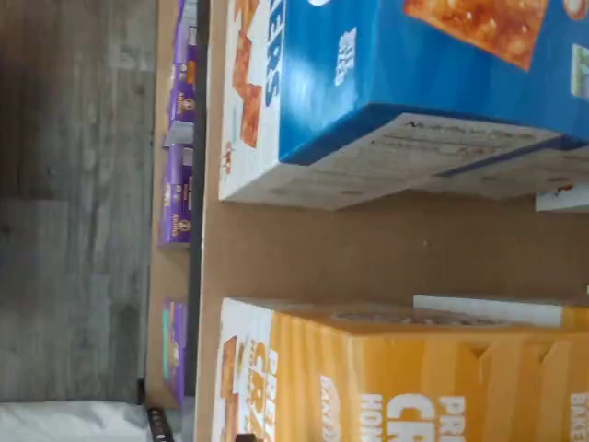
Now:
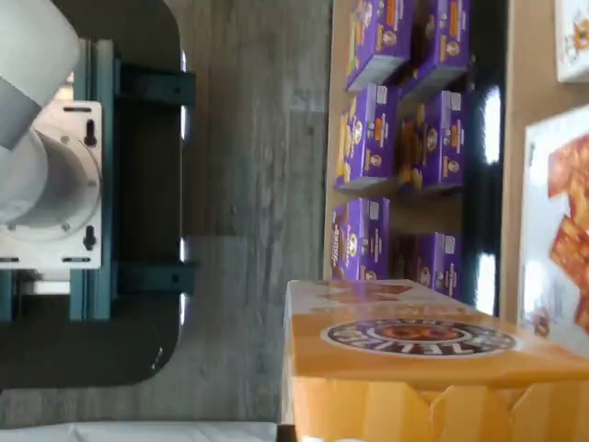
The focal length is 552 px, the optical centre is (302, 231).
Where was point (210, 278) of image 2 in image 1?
[23, 245]
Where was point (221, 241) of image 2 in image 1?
[36, 205]
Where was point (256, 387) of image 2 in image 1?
[78, 364]
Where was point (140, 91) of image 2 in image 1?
out of view
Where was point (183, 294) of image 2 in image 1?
out of view
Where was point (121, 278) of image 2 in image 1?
out of view
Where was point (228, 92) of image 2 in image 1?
[46, 45]
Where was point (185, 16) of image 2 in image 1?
out of view
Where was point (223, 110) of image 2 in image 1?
[39, 63]
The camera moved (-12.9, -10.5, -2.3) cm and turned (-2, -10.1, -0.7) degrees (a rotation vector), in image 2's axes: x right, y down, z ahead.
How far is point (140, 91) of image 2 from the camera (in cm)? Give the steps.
Match in image 1: out of view, so can't triangulate
Estimated depth ≈ 68.1 cm
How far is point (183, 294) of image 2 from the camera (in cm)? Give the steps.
Match in image 1: out of view, so can't triangulate
Estimated depth ≈ 71.2 cm
